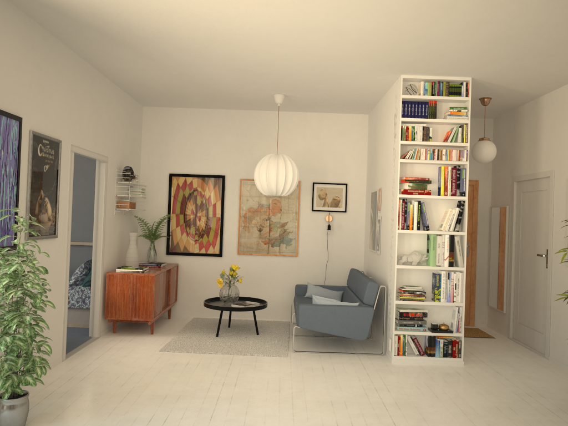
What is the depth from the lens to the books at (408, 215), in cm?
505.6
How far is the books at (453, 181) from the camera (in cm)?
506.4
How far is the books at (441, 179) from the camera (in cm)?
508.2
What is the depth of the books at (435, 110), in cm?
509.3
